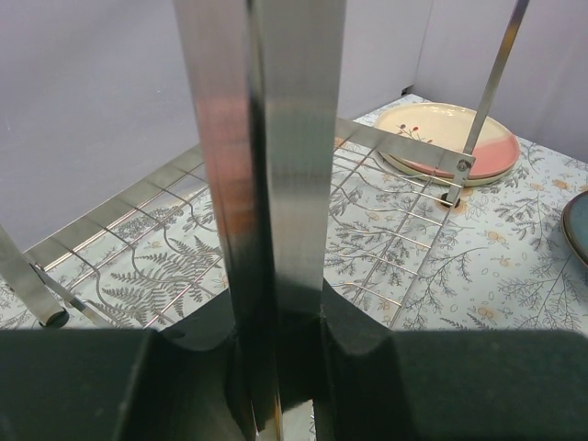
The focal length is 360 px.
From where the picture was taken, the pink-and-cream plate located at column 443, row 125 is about 592 mm away.
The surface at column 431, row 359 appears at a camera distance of 32 mm.
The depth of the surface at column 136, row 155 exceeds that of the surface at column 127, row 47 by 66 mm.
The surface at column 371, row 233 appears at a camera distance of 422 mm.
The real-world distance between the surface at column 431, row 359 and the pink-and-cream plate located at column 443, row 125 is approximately 636 mm.
